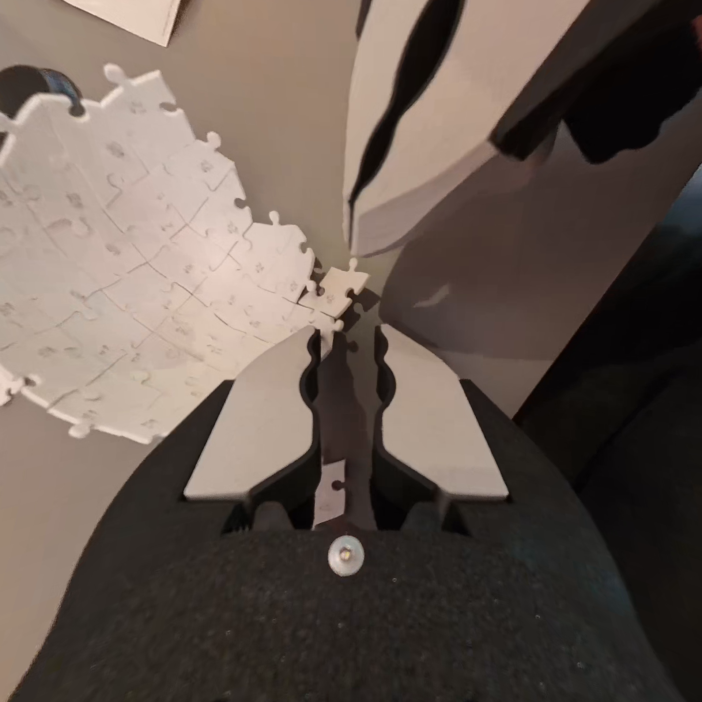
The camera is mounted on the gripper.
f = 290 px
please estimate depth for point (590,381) Approx. 14.6 cm
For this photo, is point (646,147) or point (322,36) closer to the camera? Point (646,147)
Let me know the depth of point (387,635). Approx. 4.1 cm
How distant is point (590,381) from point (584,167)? Approx. 10.5 cm
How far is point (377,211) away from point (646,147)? Approx. 15.4 cm
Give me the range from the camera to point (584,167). Approx. 14.5 cm
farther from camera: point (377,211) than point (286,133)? No
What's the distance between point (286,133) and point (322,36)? Approx. 6.2 cm
